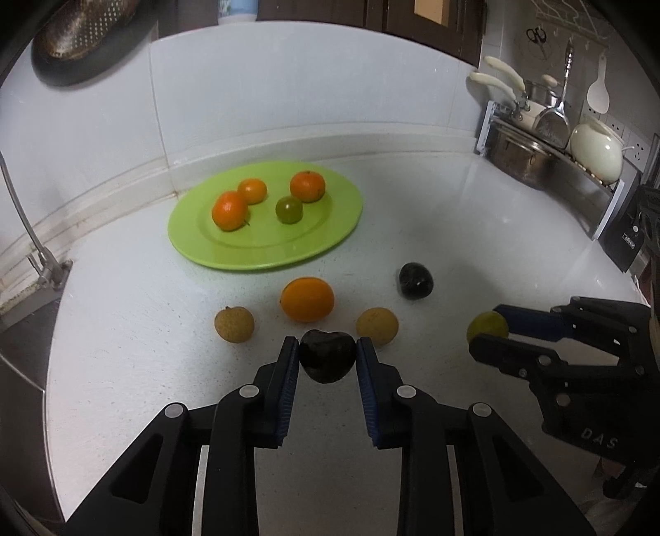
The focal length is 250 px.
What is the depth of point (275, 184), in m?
0.312
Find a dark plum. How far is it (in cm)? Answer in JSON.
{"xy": [327, 361], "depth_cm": 11.1}
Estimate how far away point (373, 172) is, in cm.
36.6
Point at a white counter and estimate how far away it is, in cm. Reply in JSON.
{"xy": [474, 230], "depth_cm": 27.8}
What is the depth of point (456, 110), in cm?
44.2
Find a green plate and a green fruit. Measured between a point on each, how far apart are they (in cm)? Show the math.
Green plate: pixel (330, 243), depth ≈ 21.4 cm
Green fruit: pixel (288, 209), depth ≈ 24.1 cm
Gap across the image ≈ 5.6 cm
Depth gap = 24.1 - 21.4 = 2.7 cm
Straight-line distance = sqrt(gap across the image^2 + depth gap^2) = sqrt(5.6^2 + 2.7^2) = 6.2 cm
